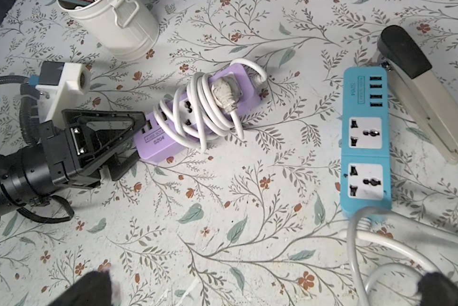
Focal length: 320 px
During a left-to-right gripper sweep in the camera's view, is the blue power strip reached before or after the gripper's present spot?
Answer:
after
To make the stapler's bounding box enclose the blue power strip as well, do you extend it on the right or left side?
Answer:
left
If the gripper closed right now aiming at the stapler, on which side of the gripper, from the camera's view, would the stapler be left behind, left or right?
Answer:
right
